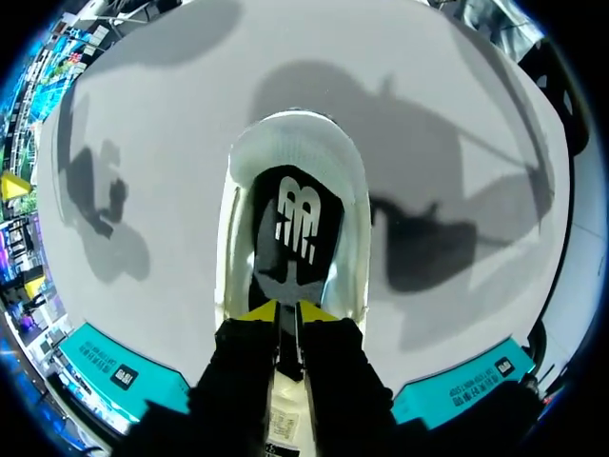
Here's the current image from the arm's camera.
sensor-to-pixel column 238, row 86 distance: 149 mm
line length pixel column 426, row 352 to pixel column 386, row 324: 121 mm
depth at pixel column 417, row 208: 169 mm
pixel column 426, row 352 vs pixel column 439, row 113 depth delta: 73 mm
